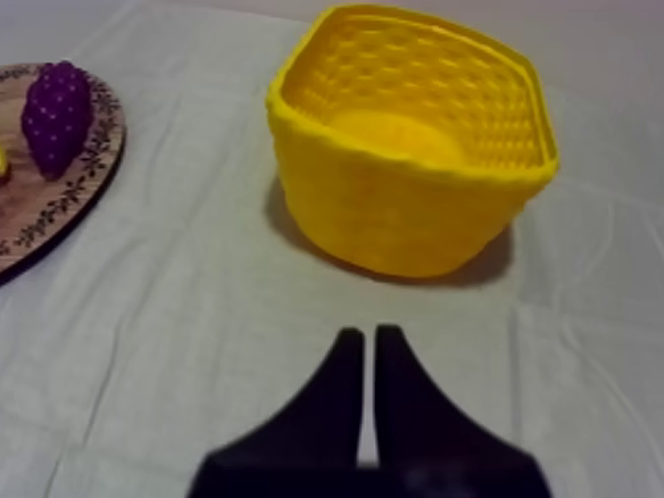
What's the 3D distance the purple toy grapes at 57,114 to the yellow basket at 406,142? 29.7 cm
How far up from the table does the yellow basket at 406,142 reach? 10.4 cm
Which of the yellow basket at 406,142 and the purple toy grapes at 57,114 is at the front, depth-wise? the purple toy grapes
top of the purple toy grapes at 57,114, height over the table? 5.3 cm
